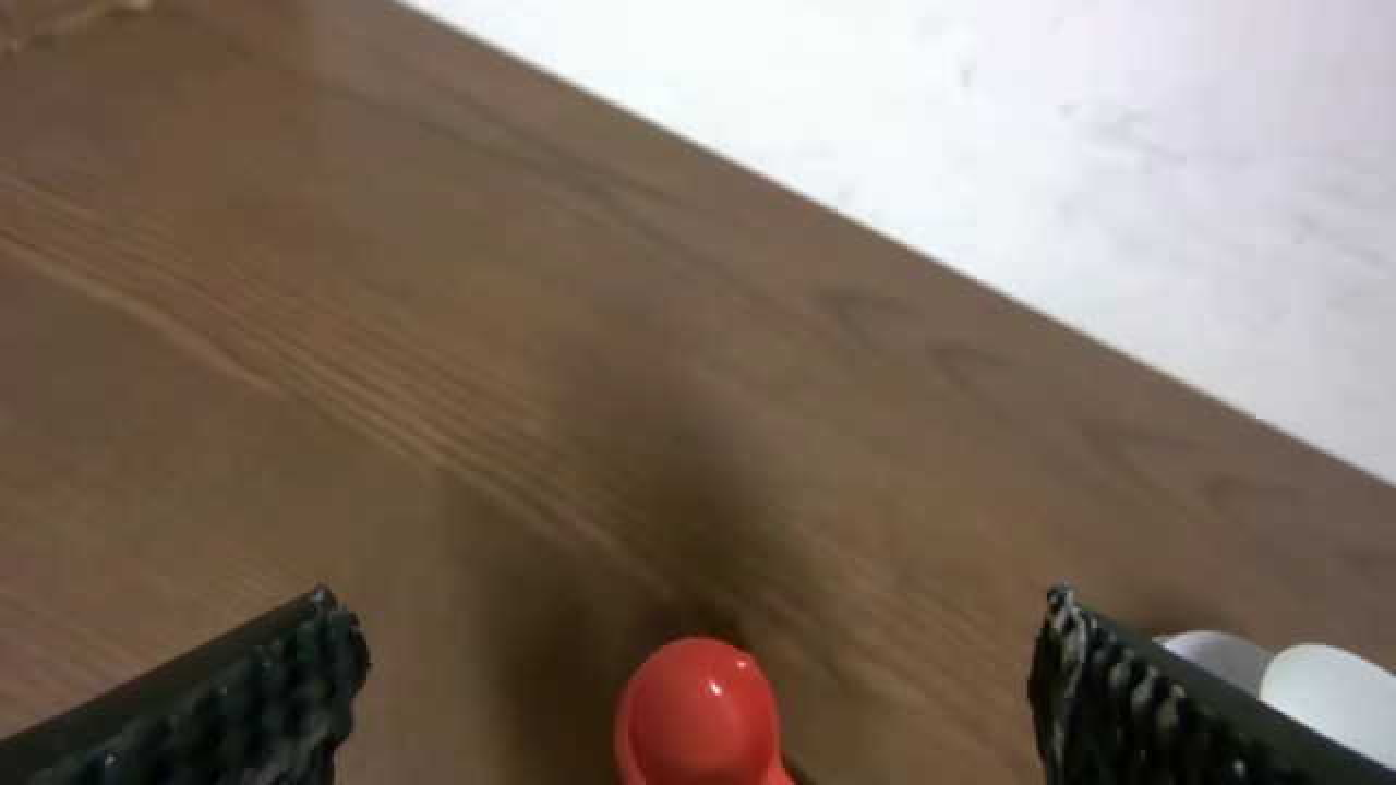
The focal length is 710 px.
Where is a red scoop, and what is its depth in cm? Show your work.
Location: (694, 718)
Opposite edges: (618, 710), (775, 710)
Span in pixels = 775 − 618 = 157 px
Actual span ≈ 6.3 cm
Distance from the camera = focal length × actual span / span in pixels = 710 × 6.3 / 157 = 28.5 cm
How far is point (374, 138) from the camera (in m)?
0.459
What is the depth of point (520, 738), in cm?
27.6
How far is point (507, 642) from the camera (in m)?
0.297
